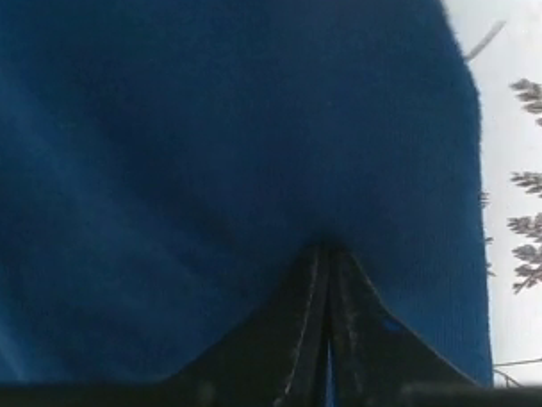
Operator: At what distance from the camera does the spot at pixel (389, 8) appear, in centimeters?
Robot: Approximately 11.1 cm.
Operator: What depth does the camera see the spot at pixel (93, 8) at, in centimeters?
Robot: I'd say 11.6 cm.
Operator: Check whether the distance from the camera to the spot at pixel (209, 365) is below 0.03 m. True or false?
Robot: false
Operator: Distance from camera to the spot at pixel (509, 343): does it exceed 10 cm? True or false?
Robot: true
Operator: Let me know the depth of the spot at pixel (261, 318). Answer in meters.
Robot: The camera is 0.103 m from the spot at pixel (261, 318).
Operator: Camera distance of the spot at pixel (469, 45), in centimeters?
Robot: Estimated at 11.7 cm.
